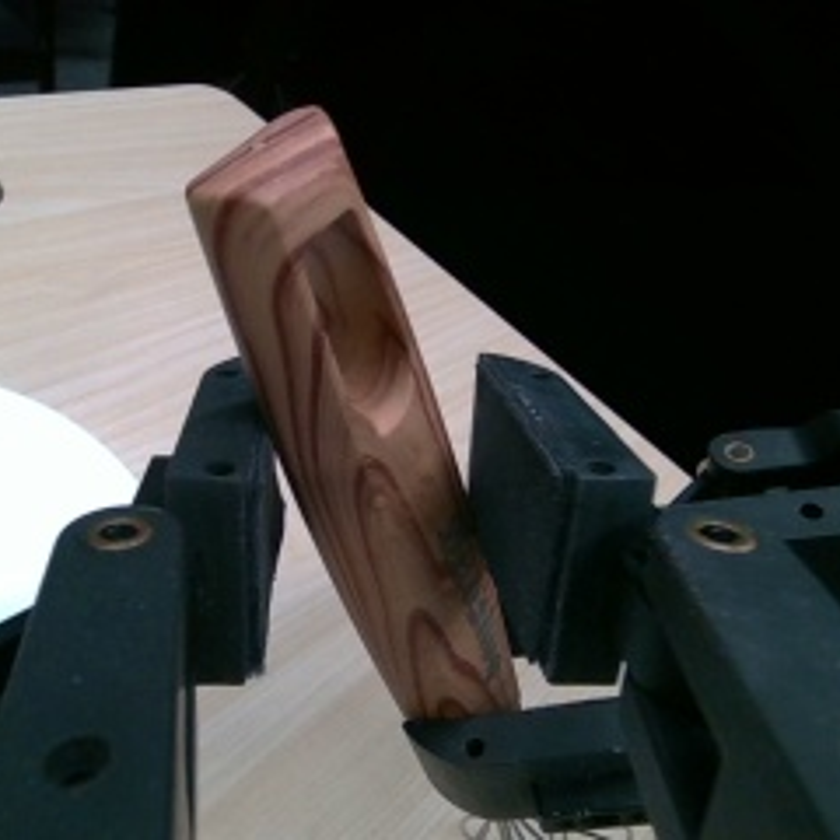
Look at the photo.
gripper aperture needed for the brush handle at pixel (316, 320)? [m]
About 0.020 m, judging by the image.
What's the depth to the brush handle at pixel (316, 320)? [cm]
8.5 cm or so.
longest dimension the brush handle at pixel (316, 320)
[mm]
It measures roughly 81 mm.
